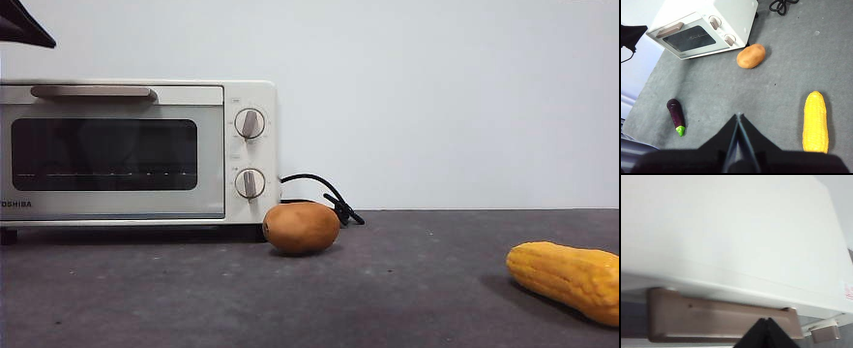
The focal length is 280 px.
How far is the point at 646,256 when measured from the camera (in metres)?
0.148

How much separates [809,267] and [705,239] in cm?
12.5

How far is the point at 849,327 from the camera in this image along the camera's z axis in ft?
2.454

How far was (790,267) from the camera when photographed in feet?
0.795

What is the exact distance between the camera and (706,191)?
20.7 centimetres

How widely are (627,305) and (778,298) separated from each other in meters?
0.104

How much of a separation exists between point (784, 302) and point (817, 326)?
135 mm

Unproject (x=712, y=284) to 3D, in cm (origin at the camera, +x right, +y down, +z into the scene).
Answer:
(-1.5, 1.4, 17.0)

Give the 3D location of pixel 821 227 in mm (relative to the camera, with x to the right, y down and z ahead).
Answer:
(105, -43, 337)

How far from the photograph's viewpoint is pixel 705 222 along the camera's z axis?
0.191 m

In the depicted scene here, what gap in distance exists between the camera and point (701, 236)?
18.2 centimetres

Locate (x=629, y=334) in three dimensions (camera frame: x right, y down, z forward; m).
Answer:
(-0.078, 0.054, 0.211)

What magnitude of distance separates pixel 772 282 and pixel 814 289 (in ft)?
0.203

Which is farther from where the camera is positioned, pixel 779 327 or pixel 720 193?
pixel 720 193

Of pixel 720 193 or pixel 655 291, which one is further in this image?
pixel 720 193

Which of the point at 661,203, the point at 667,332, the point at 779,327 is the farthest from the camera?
the point at 661,203

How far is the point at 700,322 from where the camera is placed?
0.160m

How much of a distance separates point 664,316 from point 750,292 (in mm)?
65

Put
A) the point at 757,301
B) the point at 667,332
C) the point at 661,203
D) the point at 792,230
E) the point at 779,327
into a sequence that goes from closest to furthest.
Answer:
the point at 779,327, the point at 667,332, the point at 661,203, the point at 757,301, the point at 792,230

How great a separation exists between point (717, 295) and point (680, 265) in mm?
33

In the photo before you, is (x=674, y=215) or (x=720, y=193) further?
(x=720, y=193)

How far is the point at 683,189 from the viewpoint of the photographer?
0.191m

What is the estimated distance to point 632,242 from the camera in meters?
0.146
